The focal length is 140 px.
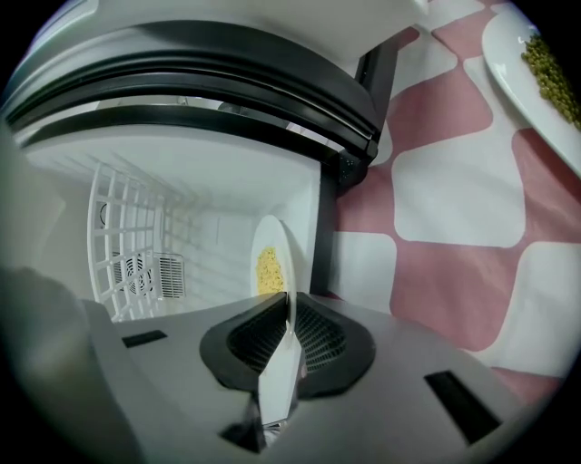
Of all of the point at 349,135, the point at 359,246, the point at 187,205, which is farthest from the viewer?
the point at 187,205

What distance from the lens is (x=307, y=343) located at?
0.08m

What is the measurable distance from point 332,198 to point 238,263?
245mm

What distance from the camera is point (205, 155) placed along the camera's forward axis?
0.09 metres

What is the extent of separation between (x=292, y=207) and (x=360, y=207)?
0.225 feet

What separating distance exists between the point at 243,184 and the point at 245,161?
4.7cm

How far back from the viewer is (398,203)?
9.4 centimetres

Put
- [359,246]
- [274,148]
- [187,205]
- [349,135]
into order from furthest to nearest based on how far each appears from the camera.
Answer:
[187,205] → [359,246] → [274,148] → [349,135]

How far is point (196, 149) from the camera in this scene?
81 mm

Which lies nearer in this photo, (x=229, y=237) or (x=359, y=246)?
(x=359, y=246)

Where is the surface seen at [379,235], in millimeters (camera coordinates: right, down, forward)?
(77, 6, 108)

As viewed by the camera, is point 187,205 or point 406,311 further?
point 187,205

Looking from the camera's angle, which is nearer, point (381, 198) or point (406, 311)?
point (406, 311)

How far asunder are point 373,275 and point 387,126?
0.14 m

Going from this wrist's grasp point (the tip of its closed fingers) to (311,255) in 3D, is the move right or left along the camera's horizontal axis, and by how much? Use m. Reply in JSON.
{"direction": "right", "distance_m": 0.025}

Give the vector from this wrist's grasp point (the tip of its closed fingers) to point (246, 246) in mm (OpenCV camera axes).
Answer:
(-90, -13, 183)

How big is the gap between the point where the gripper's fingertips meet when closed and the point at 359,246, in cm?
8.4

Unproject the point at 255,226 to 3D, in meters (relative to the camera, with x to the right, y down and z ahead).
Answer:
(-0.074, -0.005, 0.281)

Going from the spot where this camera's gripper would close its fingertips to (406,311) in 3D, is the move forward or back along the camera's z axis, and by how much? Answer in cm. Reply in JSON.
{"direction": "back", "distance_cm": 2.9}

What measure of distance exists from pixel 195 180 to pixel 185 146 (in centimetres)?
7.6

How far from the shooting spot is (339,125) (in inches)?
2.80

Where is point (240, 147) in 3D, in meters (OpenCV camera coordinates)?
(-0.036, -0.058, 0.086)

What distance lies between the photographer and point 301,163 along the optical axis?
108mm

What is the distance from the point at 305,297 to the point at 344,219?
0.305ft

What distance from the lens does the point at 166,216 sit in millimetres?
220

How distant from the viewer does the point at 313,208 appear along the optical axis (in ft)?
0.38

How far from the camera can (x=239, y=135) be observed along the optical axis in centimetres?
8.3
